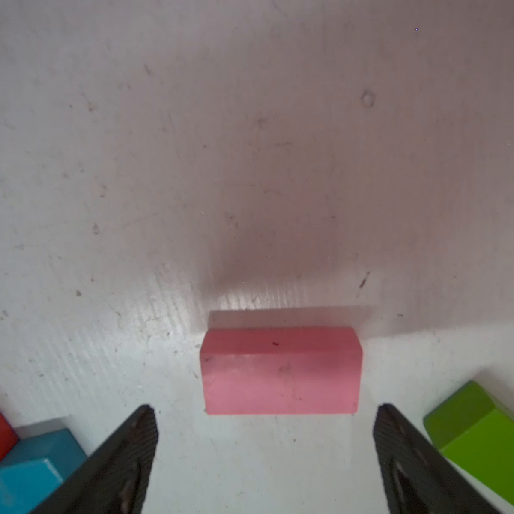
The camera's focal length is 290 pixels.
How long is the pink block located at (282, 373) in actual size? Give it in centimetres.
6.1 cm.
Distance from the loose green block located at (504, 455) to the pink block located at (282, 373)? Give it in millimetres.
About 103 mm, straight-line.
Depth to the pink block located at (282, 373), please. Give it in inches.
Looks like 4.3 in.
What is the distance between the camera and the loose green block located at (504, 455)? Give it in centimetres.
Depth: 12.2 cm.
